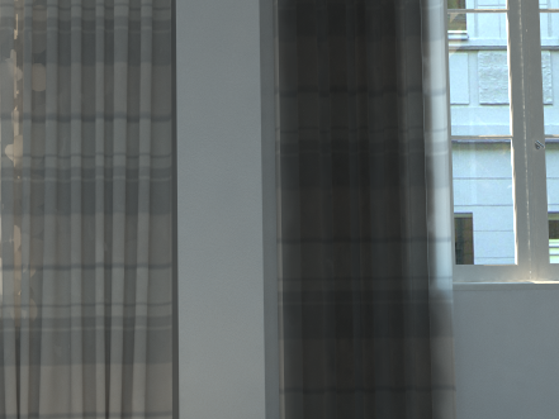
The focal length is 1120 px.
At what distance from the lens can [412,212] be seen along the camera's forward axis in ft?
16.4

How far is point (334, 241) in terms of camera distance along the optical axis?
16.3 ft

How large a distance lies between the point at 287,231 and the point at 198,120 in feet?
2.09

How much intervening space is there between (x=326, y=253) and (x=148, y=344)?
0.89 meters

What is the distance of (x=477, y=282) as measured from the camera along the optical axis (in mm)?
5131

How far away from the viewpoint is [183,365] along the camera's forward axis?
4885mm

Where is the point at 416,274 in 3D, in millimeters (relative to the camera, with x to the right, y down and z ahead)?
(602, 284, 4983)

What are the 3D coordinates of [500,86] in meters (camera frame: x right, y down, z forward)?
(1.04, -0.58, 5.32)

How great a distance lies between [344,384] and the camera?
4.91m

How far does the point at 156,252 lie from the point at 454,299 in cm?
136

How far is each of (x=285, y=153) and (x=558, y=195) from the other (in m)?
1.30

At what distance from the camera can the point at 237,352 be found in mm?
4906

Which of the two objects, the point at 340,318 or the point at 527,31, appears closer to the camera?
the point at 340,318

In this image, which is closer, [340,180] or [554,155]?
[340,180]

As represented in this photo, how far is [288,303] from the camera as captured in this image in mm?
5044

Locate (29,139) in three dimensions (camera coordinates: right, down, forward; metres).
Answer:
(-1.11, -0.31, 4.94)

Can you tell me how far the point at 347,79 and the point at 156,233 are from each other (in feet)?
3.67

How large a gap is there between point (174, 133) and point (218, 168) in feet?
0.96

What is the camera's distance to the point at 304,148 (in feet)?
16.4

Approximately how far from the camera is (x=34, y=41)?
5.04 meters

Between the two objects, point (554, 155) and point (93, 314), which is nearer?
point (93, 314)
